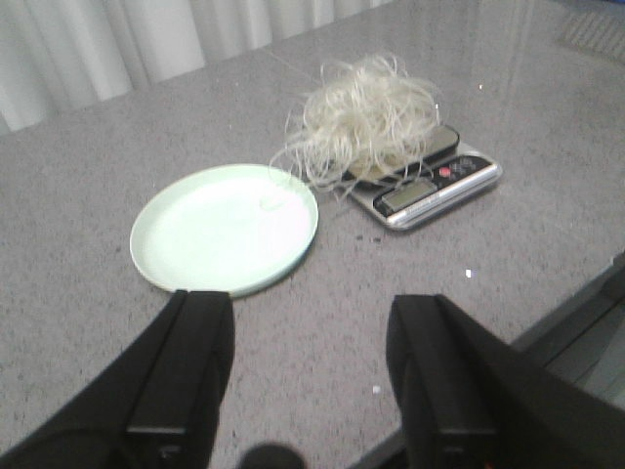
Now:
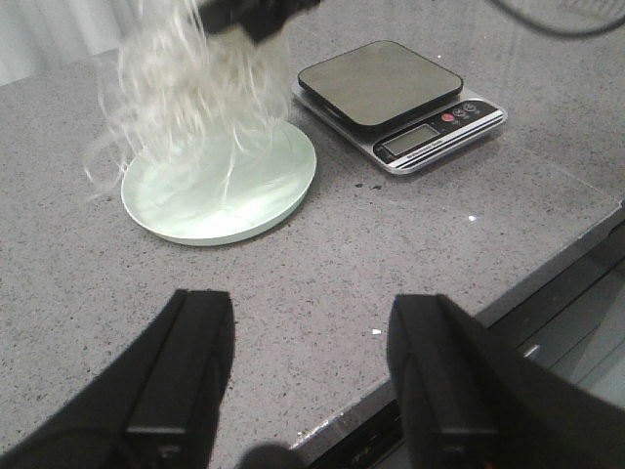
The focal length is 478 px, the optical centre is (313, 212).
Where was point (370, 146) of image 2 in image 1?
[370, 200]
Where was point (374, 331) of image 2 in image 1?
[374, 389]
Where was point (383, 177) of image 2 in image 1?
[382, 230]
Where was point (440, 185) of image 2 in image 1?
[438, 239]
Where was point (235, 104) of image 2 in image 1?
moved
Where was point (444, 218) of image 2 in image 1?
[442, 272]
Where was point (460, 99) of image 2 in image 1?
[457, 153]
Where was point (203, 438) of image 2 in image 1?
on the gripper
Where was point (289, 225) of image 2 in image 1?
[292, 278]
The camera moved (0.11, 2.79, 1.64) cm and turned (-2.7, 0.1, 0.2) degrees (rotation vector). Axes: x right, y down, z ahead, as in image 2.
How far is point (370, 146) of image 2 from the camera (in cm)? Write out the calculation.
Same point in image 1: (370, 200)
Lens distortion: small
Corrected for the turn = (370, 200) rotated by (2.7, -0.1, -0.2) degrees = (369, 177)
Disparity in y = 177 - 146 = 31 px
Pixels from centre = 177 - 212 = -35 px
Depth = (focal length * move down - pixels from centre * move ahead) / disparity = (478 * 2.79 - (-35) * 1.64) / 31 = (1333.62 - (-57.4)) / 31 = 1391.02 / 31 = 44.9 cm
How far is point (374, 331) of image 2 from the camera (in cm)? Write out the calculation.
Same point in image 1: (374, 389)
Lens distortion: small
Corrected for the turn = (374, 389) rotated by (2.7, -0.1, -0.2) degrees = (373, 364)
Disparity in y = 364 - 331 = 33 px
Pixels from centre = 364 - 212 = 152 px
Depth = (focal length * move down - pixels from centre * move ahead) / disparity = (478 * 2.79 - 152 * 1.64) / 33 = (1333.62 - 249.28) / 33 = 1084.34 / 33 = 32.9 cm
